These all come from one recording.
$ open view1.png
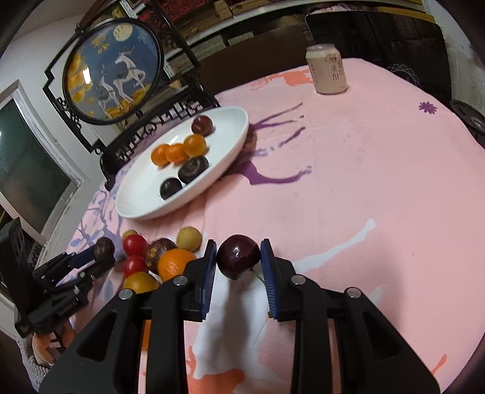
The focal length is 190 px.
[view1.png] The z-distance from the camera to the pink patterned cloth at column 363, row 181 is 14.0 centimeters.
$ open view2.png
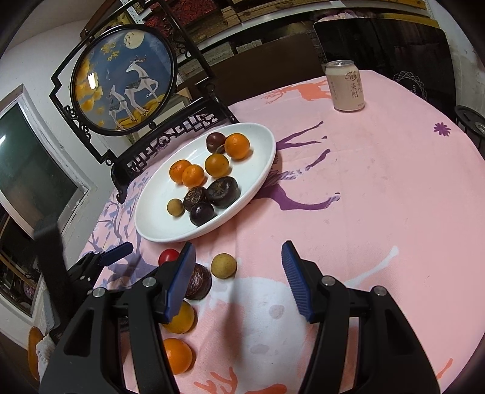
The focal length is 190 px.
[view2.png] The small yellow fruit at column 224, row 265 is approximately 2.5 centimeters in width.
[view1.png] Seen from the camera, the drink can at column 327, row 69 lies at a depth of 23.0 centimeters.
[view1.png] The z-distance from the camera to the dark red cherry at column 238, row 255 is 11.4 centimeters.
